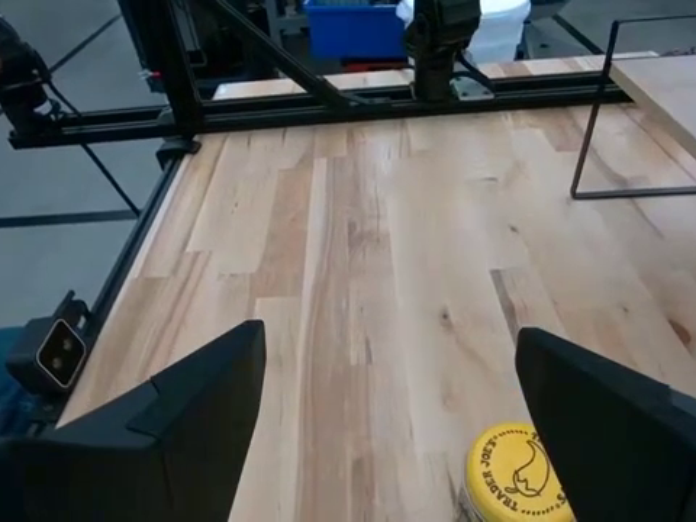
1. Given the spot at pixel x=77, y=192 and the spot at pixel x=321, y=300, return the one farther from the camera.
spot at pixel x=77, y=192
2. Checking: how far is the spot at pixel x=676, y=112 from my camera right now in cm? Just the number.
34.8
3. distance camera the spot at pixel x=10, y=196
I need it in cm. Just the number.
212.3
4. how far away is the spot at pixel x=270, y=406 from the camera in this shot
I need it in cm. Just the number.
35.8
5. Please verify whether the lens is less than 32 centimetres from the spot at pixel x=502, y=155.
No.
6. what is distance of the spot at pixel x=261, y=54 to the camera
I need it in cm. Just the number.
64.2
